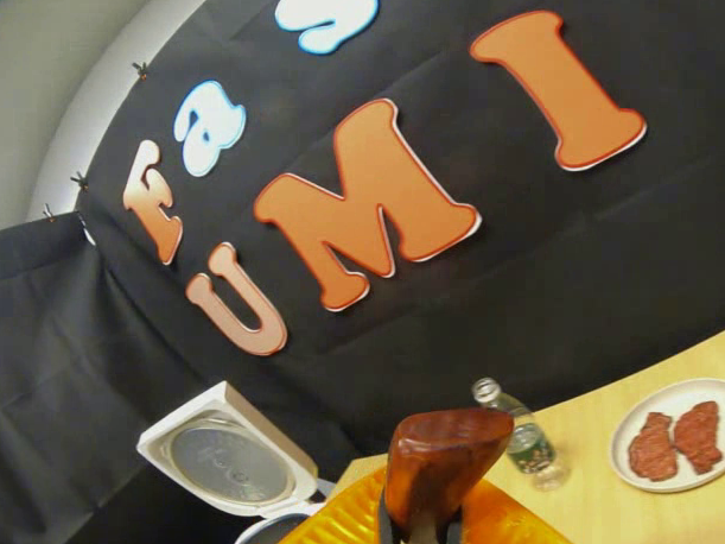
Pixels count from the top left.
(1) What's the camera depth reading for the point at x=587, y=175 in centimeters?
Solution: around 47.8cm
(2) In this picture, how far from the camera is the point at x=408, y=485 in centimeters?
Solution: around 8.1cm
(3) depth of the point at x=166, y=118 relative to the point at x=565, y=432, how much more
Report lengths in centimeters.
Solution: around 28.4cm
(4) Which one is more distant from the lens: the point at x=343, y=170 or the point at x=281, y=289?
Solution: the point at x=281, y=289
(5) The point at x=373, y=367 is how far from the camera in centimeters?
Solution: around 76.6cm
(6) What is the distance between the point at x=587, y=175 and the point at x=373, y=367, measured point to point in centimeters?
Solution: around 58.0cm
